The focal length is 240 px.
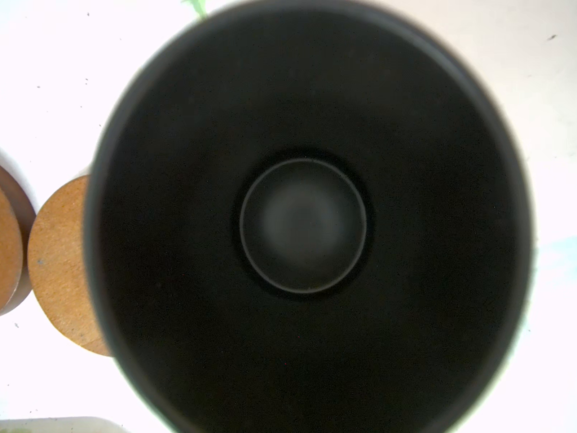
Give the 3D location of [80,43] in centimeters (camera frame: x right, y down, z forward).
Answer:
(-12.4, -9.6, 15.2)

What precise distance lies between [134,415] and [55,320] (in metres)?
0.082

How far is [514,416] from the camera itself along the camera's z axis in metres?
0.153

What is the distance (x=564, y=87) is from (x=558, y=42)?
0.023 m

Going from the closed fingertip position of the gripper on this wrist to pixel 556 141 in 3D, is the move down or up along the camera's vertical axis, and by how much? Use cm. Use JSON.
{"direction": "up", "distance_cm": 9.6}

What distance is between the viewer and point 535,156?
0.142 m

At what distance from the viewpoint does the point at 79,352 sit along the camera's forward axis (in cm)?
16.7

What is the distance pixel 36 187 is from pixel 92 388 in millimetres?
134

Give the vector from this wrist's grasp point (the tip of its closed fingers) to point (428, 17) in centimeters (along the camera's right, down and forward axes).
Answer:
(7.8, -15.9, 4.9)

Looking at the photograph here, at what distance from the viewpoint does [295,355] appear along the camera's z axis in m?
0.082

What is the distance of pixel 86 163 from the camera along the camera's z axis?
0.156 metres

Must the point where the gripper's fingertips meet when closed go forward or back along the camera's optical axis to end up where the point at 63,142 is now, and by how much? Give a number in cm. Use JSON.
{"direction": "forward", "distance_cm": 6.5}

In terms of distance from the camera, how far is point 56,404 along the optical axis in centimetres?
17.1

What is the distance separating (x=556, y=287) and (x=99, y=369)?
305 millimetres

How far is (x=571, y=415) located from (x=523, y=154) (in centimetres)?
16.4

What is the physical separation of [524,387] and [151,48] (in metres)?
0.308

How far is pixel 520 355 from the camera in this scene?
0.492 feet

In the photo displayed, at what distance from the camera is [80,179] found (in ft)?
0.480

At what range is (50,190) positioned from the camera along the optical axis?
159mm

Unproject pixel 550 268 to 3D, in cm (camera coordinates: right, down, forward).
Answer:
(16.1, 3.0, 14.5)

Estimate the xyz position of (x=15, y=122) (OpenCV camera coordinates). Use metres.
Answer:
(-0.171, -0.055, 0.157)

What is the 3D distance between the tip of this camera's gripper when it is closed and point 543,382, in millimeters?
182
